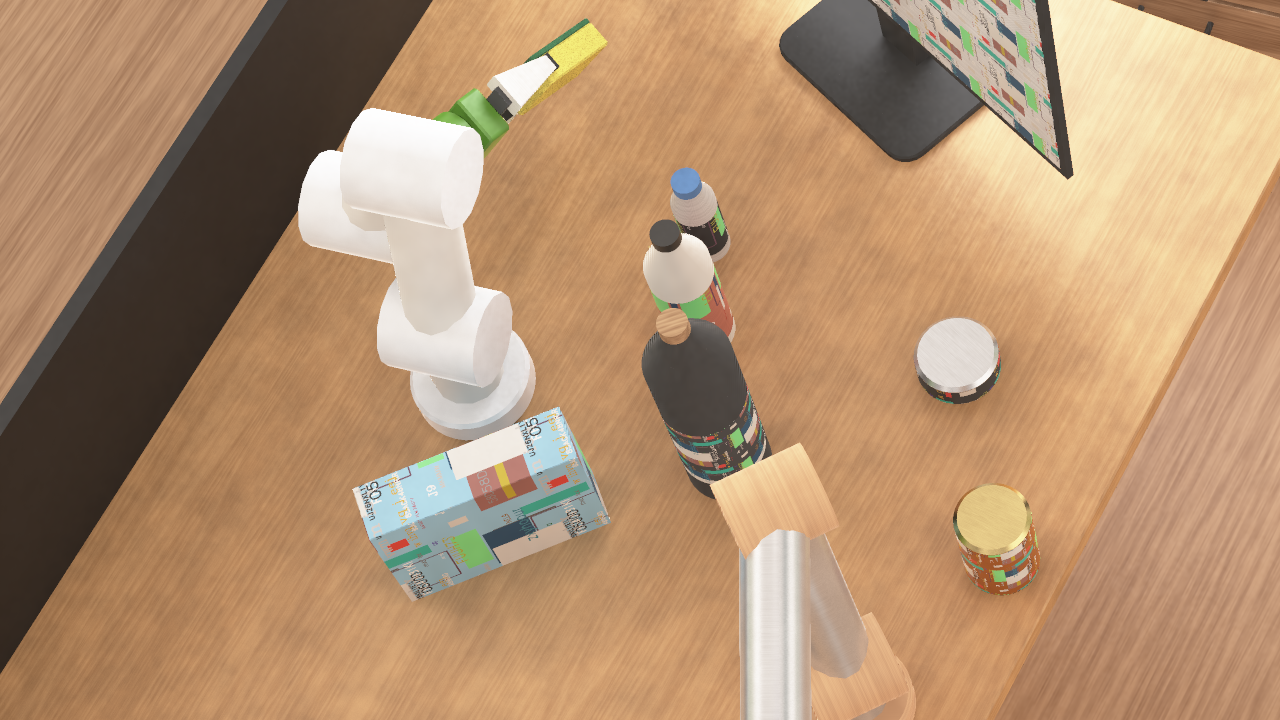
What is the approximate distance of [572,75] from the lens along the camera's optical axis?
322.3cm

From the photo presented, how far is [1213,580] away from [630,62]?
1.03 meters

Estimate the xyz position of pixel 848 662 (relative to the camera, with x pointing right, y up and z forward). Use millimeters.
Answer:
(192, -278, 2846)

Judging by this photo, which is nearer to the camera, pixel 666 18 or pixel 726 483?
pixel 726 483

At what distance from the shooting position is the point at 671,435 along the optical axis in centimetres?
300.6

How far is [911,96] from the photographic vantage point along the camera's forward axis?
3.25 metres

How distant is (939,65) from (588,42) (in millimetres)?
375

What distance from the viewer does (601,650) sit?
305.7 centimetres

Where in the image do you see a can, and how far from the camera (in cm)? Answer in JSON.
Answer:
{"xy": [957, 360], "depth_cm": 308.1}

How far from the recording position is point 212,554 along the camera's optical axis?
3.19m

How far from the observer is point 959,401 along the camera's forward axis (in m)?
3.09

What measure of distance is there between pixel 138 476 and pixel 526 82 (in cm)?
59.0

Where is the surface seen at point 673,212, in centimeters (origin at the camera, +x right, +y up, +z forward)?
(3.4, 15.0, 315.2)

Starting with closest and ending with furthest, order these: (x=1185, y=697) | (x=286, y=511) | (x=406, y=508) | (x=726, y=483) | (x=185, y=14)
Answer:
(x=726, y=483), (x=406, y=508), (x=286, y=511), (x=1185, y=697), (x=185, y=14)

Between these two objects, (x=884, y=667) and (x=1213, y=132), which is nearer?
(x=884, y=667)

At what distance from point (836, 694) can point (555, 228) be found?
0.67m

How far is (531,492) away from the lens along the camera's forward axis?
9.859 ft

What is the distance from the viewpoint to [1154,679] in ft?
12.32
